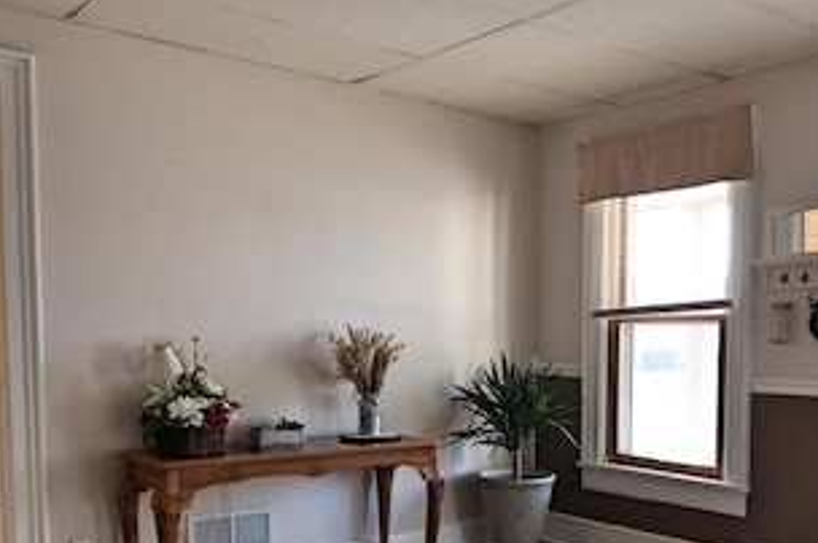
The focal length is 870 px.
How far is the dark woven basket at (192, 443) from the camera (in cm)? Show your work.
Edges: (150, 443), (226, 443)
Actual span ≈ 29.6 cm
Span in pixels = 226 − 150 = 76 px
Depth = focal length × actual span ÷ span in pixels = 870 × 29.6 ÷ 76 = 338.8 cm
